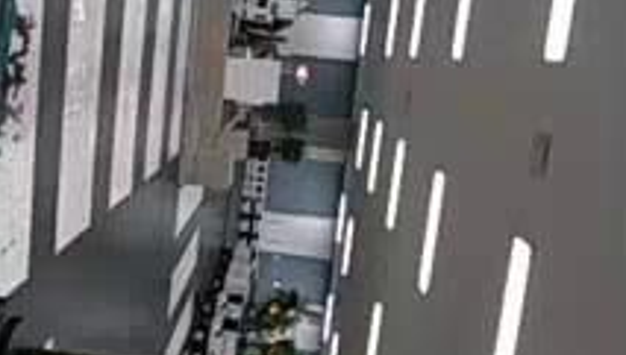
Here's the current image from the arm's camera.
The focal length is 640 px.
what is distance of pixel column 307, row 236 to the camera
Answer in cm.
Close to 1319.9 centimeters.
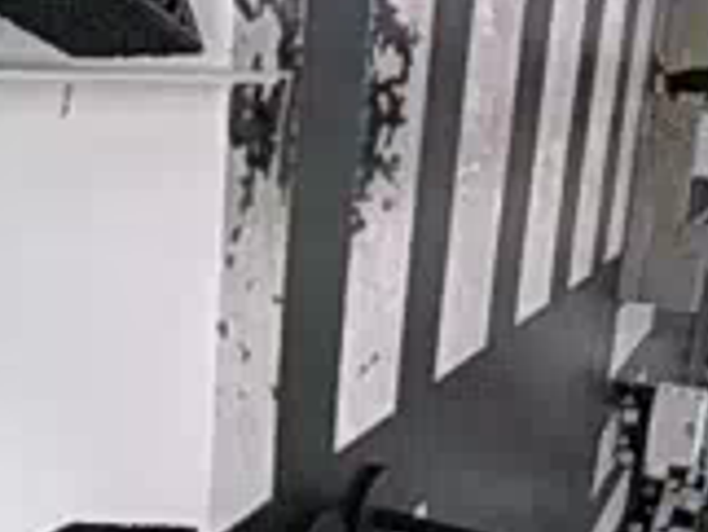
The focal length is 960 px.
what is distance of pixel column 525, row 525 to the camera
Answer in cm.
Close to 498.5 centimeters.
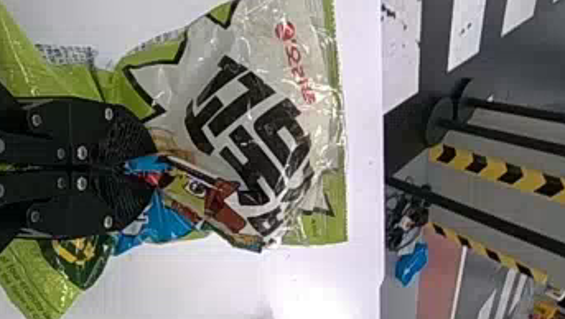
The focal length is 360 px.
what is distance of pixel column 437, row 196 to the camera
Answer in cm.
Close to 159.9 centimeters.
